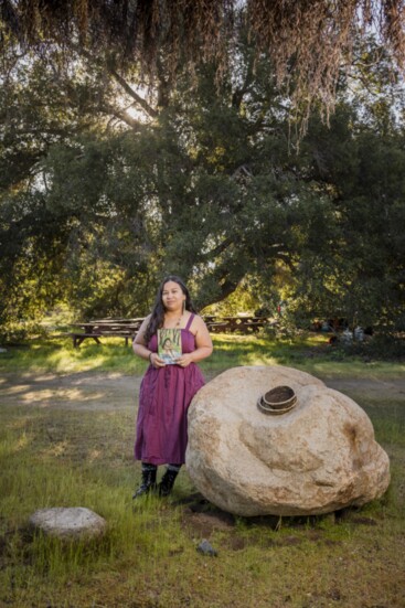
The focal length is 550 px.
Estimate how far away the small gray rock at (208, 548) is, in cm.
379.9
